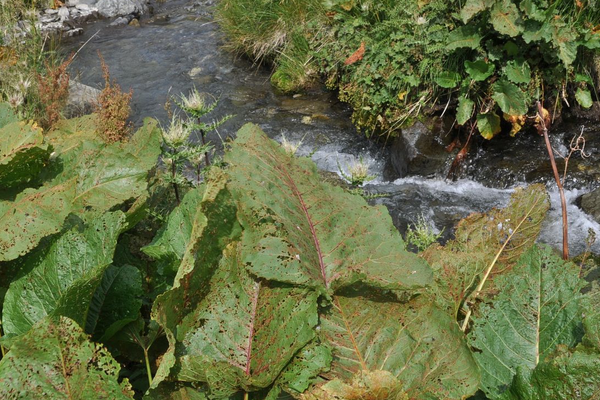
From the viewpoint of this photo, the large green leaf at pixel 197,261 is 1.61 metres away.
In this image, the depth of the leaf with red vein at pixel 313,224 is roughly 1.69 metres.
The camera sees pixel 551,368 at a depth of 1.46 metres.
Relative to the camera, pixel 113,178 sits at a depth of 2.05 metres.
In camera coordinates, pixel 548,381 has a depth of 1.47 metres.
